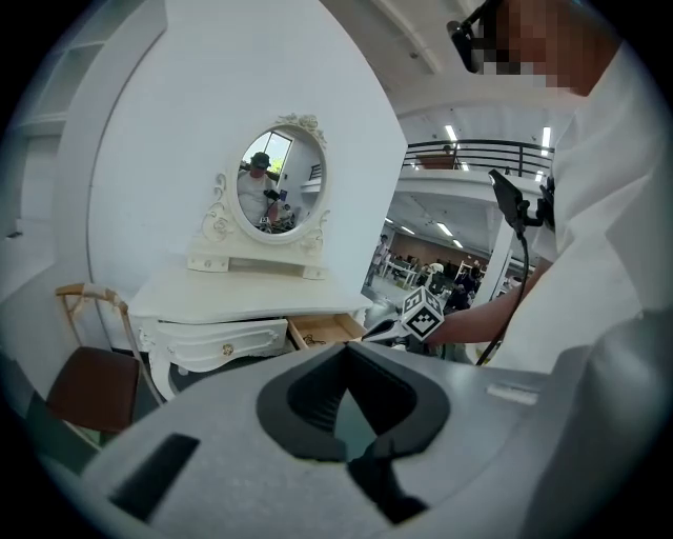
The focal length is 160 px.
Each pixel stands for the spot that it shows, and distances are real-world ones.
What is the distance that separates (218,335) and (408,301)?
19.98 inches

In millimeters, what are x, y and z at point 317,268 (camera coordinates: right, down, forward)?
(-132, 6, 905)

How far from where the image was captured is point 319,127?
697 millimetres

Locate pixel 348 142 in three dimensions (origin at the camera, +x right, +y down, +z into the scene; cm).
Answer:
(5.3, -78.3, 83.8)

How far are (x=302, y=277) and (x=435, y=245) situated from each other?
584.3 centimetres

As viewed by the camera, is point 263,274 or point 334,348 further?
point 263,274

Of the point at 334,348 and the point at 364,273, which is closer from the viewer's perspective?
the point at 334,348

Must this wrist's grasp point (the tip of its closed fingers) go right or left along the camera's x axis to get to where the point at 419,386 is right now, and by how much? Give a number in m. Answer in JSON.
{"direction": "right", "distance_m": 0.026}

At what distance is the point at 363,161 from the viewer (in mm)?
960

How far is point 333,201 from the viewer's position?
94.1 centimetres

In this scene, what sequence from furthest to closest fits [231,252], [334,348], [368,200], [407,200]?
[407,200], [368,200], [231,252], [334,348]

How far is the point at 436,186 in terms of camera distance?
8.226ft

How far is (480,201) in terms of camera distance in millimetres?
2051

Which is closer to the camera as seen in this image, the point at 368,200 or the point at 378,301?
the point at 368,200

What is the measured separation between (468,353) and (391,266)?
13.343 feet

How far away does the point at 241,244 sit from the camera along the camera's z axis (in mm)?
710

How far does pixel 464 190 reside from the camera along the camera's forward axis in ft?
6.981

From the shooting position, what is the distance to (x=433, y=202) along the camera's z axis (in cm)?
319.6

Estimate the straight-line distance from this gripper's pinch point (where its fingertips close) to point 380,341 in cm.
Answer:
28.1

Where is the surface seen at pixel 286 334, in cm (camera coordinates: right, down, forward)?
(-20.3, 25.3, 56.1)

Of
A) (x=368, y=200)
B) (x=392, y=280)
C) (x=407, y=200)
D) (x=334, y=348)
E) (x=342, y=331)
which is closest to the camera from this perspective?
(x=334, y=348)

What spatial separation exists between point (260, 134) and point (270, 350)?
36.71 inches

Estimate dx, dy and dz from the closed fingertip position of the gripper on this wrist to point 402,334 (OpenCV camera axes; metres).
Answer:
(0.128, 0.092, 0.210)

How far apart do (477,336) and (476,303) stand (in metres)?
2.532

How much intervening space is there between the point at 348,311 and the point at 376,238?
2.666ft

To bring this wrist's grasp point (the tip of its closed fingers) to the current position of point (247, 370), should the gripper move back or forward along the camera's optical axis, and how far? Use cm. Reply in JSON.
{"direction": "back", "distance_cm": 4.3}

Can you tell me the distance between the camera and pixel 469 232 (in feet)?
12.034
